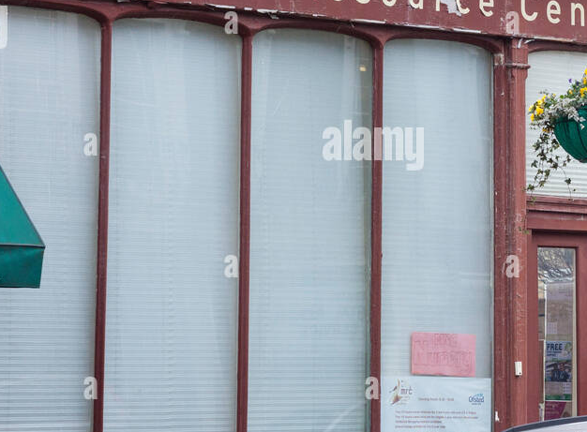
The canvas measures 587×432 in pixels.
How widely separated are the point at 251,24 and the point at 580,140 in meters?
2.44

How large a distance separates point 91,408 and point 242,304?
4.11 ft

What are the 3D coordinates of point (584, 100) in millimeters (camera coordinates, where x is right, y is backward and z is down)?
(1944, -10009, -770)

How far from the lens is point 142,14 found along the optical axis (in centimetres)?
1040

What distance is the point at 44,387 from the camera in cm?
994

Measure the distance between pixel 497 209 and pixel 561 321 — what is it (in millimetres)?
1081

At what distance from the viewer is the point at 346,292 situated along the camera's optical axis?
11.0 metres

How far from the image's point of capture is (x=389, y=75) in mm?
11172

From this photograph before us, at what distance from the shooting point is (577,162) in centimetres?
1180

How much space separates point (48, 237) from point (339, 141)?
2.28 meters

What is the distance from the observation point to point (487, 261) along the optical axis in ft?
37.5

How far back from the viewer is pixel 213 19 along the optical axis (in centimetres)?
1058

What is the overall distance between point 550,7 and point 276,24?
227cm

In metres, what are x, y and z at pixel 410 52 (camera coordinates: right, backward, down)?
(0.87, -11.27, -1.23)

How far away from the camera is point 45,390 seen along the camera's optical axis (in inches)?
392

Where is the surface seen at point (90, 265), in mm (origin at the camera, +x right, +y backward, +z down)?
(-1349, -10163, 330)

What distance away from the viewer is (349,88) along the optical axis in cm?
1108

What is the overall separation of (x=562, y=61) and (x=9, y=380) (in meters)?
4.90
